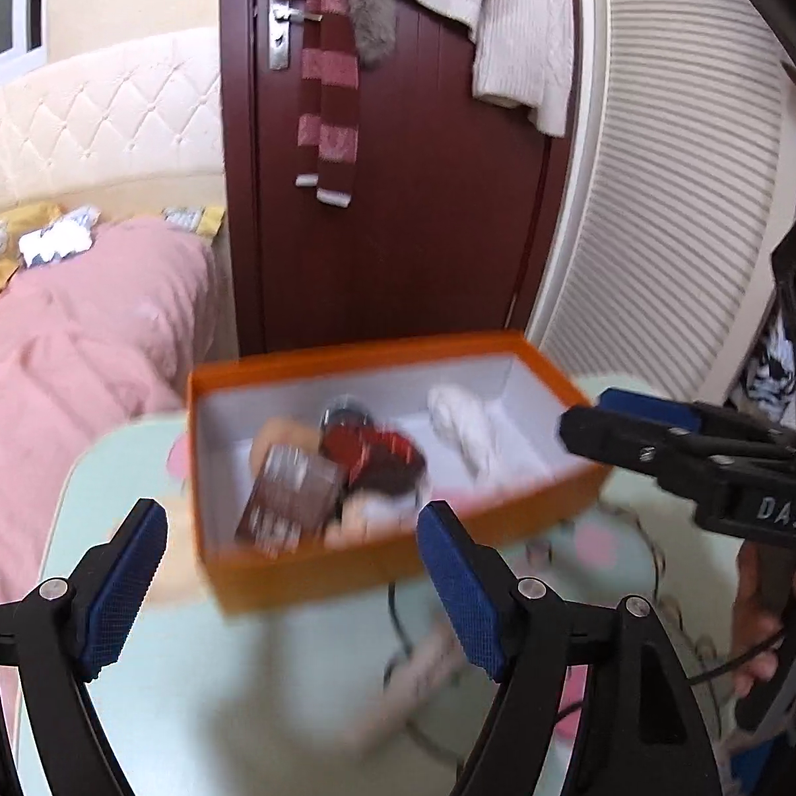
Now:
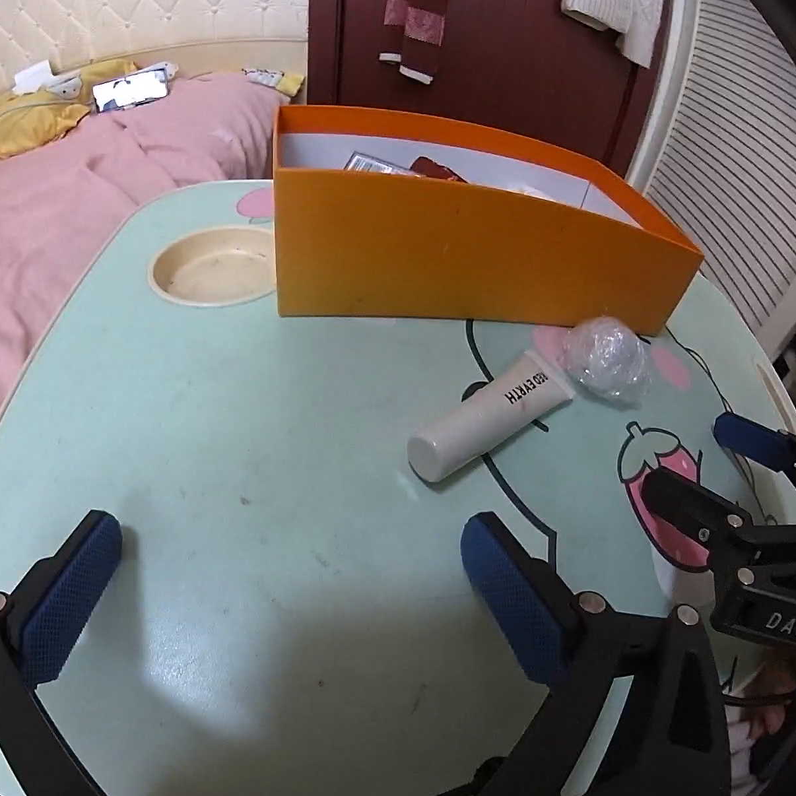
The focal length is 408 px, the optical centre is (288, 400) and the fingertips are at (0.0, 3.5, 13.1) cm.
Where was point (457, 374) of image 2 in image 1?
[378, 658]
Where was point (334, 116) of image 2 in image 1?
[247, 370]
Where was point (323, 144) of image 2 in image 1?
[239, 409]
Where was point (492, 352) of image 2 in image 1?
[411, 615]
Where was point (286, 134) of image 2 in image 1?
[202, 398]
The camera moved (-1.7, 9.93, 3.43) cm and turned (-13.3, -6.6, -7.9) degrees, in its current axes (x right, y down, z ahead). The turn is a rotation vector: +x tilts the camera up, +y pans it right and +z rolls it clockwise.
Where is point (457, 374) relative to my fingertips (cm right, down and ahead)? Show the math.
Match in image 1: (378, 658)
Lens distortion: too large to triangulate
Depth by eye ~ 15.3 cm
Right of the camera ~ 6.8 cm
Down from the camera ~ -1.0 cm
From the fingertips = (right, down, depth) - fingertips = (6.8, -1.0, 15.3) - (0.0, 3.5, 13.1) = (6.8, -4.5, 2.2) cm
Would the fingertips close on that exact spot? no
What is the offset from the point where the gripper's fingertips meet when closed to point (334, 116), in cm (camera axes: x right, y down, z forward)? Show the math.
Match in image 1: (247, 370)
Lens distortion: too large to triangulate
Depth by eye ~ 19.8 cm
Right of the camera ~ 2.8 cm
Down from the camera ~ -16.9 cm
From the fingertips = (right, down, depth) - fingertips = (2.8, -16.9, 19.8) - (0.0, 3.5, 13.1) = (2.8, -20.4, 6.7) cm
Would the fingertips close on that exact spot? no
